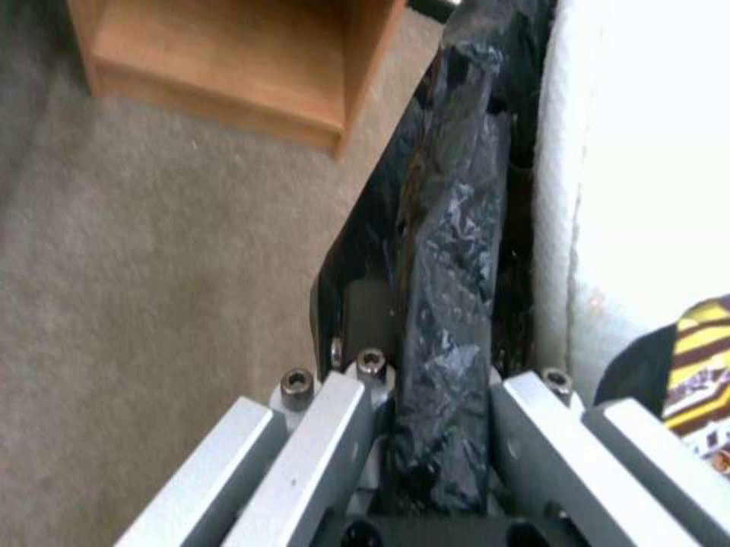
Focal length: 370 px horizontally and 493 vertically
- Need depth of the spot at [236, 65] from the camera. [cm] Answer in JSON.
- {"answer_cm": 57.8}
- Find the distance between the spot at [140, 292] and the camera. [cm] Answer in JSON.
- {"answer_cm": 49.8}
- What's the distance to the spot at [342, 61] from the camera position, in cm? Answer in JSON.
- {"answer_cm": 66.3}
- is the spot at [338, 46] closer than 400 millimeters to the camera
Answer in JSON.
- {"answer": false}
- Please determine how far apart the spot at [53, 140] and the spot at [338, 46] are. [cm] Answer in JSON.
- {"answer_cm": 45.0}
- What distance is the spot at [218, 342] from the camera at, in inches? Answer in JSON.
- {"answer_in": 20.5}
